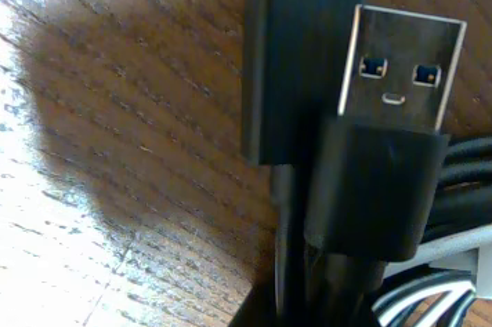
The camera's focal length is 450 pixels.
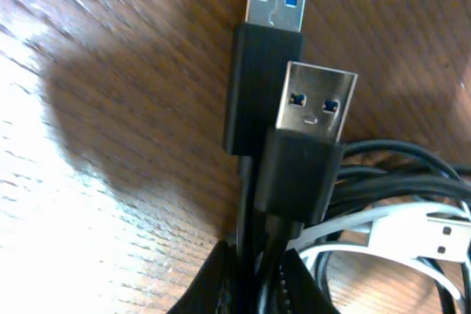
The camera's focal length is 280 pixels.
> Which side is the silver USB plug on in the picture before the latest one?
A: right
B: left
A
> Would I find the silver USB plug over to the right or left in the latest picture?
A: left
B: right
B
